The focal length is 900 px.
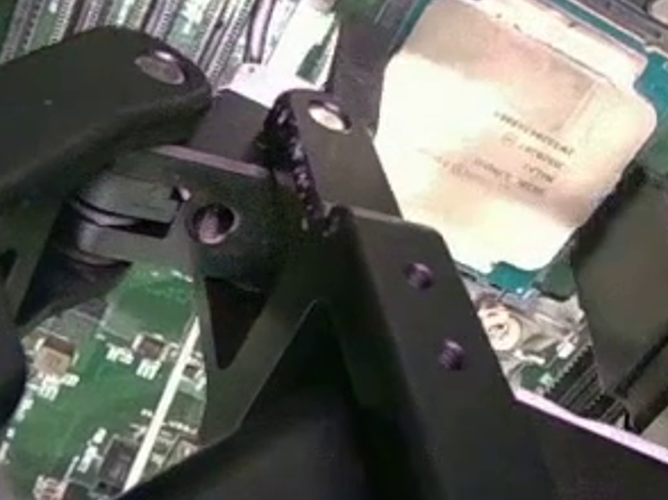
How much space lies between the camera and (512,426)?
76 mm

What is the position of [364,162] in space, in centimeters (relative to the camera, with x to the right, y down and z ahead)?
(0.4, -1.1, 11.1)

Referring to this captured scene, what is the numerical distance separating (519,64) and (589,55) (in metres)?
0.011

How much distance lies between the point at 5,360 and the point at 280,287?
42mm

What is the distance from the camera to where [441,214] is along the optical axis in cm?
15.6

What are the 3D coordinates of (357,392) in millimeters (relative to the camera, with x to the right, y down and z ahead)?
(2, 13, 82)

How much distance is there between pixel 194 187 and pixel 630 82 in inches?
2.87

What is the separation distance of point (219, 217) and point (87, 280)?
0.017m

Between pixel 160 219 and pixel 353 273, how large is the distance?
30mm

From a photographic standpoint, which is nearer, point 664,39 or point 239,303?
point 239,303

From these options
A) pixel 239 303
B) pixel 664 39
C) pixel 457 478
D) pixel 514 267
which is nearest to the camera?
pixel 457 478

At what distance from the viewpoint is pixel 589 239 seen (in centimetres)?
15.3

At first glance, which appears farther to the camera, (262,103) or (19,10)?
(19,10)

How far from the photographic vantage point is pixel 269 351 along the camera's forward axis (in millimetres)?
103

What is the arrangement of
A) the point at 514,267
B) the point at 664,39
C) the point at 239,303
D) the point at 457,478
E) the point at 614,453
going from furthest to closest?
the point at 514,267 → the point at 664,39 → the point at 239,303 → the point at 614,453 → the point at 457,478

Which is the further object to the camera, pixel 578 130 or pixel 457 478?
pixel 578 130

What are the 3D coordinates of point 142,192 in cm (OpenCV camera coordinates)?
(-2.1, -0.7, 10.4)

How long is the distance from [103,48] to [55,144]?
0.022 meters

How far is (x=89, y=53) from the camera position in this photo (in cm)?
10.5

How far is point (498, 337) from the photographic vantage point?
172mm

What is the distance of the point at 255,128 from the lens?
11.9 cm

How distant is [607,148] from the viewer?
144mm

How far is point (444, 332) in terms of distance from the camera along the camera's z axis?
0.083 meters
